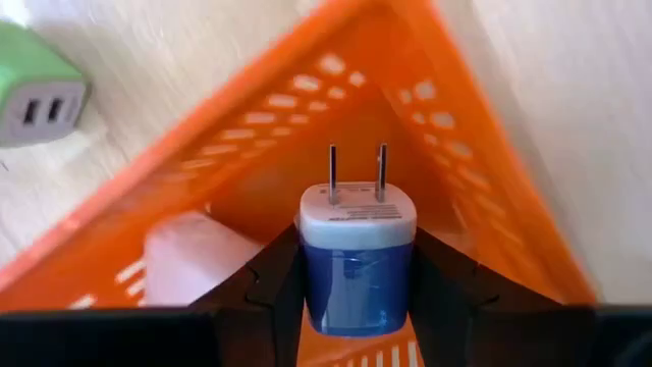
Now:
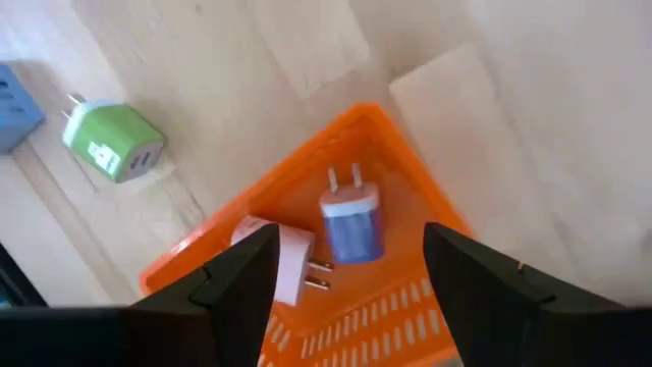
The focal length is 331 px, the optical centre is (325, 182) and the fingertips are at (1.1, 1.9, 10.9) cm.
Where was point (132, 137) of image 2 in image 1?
[15, 67]
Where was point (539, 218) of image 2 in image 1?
out of view
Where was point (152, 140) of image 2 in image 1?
[57, 77]
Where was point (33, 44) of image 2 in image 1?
out of view
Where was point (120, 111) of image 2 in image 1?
[5, 28]
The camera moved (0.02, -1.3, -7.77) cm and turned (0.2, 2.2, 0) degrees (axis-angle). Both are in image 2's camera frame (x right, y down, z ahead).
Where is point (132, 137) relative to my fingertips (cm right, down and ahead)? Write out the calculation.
Match in image 1: (15, 67)
Lens distortion: small
With the camera's turn undone = (15, 67) rotated by (-0.2, -2.2, 0) degrees = (-9, 64)
Shift in x = -9 − 132 = -141 px
Pixels from centre = -9 − 325 = -334 px
Depth = (focal length × move right − pixels from centre × move ahead) / shift = (331 × 0.02 − (-334) × (-7.77)) / (-141) = (6.62 − 2595.18) / (-141) = -2588.56 / (-141) = 18.4 cm
Right of the camera = (x − centre x) × depth / focal length = (132 − 325) × 18.4 / 331 = -10.7 cm
Down from the camera = (y − centre y) × depth / focal length = (137 − 182) × 18.4 / 331 = -2.5 cm
Offset = (right, down, depth) − fingertips = (-10.7, -2.5, 18.4) − (1.1, 1.9, 10.9) = (-11.8, -4.4, 7.5) cm
Is that point where the fingertips would close? no
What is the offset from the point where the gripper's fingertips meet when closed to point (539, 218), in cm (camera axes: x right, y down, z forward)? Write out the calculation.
Match in image 1: out of view, so can't triangulate
Depth ≈ 17.3 cm
Right of the camera = (x − centre x) × depth / focal length = (539 − 325) × 17.3 / 331 = 11.2 cm
Down from the camera = (y − centre y) × depth / focal length = (218 − 182) × 17.3 / 331 = 1.9 cm
Offset = (right, down, depth) − fingertips = (11.2, 1.9, 17.3) − (1.1, 1.9, 10.9) = (10.1, 0.0, 6.4) cm
Is that point where the fingertips would close? no
